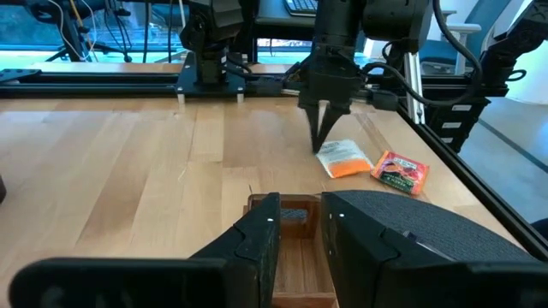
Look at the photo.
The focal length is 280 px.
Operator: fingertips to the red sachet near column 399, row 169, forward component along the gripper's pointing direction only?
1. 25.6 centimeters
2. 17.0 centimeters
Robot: 1. 25.6 centimeters
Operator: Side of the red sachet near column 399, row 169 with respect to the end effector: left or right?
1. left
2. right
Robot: 2. right
